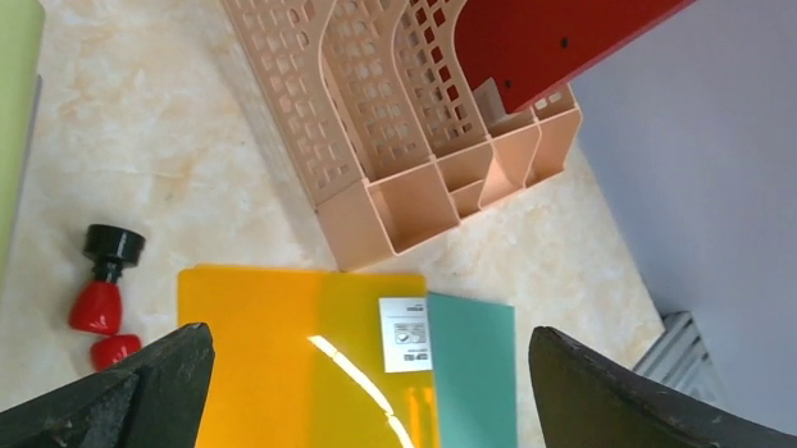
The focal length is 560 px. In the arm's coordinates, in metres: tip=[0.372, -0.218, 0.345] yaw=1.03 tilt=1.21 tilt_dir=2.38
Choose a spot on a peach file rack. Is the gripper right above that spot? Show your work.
Peach file rack: at (408, 160)
Where the gripper would land: (146, 394)
Offset right in the image: about 0.199 m
Offset up in the image: about 0.220 m
Image right, in the arm's axes = (cos(yaw), sin(yaw)) = (cos(1.03), sin(1.03)) = (0.515, 0.857)
Image up, in the arm's axes = (-sin(yaw), cos(yaw)) = (-0.857, 0.515)
Move = offset right * image right + offset up * image up = 0.199 * (0.515, 0.857) + 0.220 * (-0.857, 0.515) = (-0.086, 0.284) m
Goal = tip + move = (0.372, -0.218) + (-0.086, 0.284) = (0.286, 0.066) m
Distance to move = sqrt((-0.086)^2 + 0.284^2) = 0.297 m
Lined up (within 0.02 m)? 0.297 >= 0.02, so no
